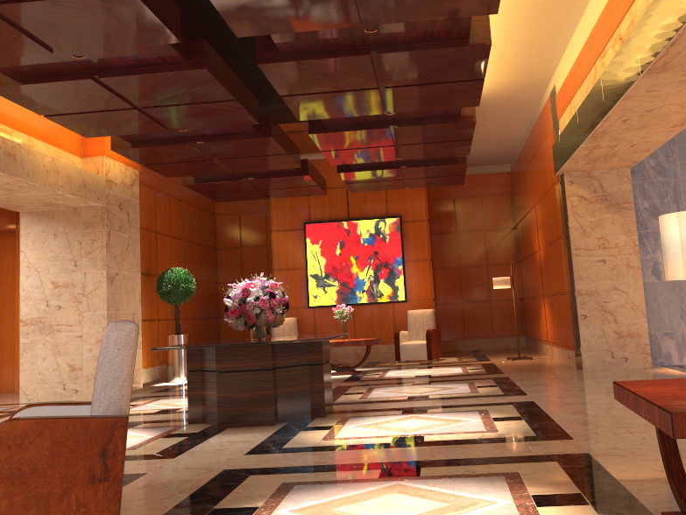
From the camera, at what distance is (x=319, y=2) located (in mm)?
5753

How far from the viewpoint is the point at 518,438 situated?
18.1 feet

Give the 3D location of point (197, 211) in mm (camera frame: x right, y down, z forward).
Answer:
(-3167, -1010, 17022)

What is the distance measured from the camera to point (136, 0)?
557cm

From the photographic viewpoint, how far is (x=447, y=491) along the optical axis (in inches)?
160

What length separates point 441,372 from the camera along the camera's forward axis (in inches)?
465

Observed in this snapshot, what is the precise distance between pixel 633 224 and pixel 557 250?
1325mm

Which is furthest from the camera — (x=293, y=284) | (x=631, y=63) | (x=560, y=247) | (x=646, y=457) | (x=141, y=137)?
(x=293, y=284)

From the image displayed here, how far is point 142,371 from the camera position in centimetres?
1261

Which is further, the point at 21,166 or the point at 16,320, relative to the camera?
the point at 16,320

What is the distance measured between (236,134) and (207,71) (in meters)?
2.86

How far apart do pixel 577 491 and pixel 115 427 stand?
2.22 meters

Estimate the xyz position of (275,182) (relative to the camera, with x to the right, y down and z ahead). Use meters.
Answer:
(-1.16, -1.30, 13.40)

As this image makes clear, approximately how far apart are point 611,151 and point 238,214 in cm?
1066

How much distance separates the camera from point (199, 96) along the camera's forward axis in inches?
318

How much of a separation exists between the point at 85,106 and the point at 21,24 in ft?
7.60

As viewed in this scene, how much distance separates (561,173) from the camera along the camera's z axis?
10.8m

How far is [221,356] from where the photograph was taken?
7147 millimetres

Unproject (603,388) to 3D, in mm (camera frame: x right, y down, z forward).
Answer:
(2771, 1391, 8291)

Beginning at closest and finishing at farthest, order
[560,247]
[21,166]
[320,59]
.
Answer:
1. [320,59]
2. [21,166]
3. [560,247]

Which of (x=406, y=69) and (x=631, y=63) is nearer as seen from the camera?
(x=631, y=63)

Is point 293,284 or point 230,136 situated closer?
point 230,136

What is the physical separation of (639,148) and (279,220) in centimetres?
832
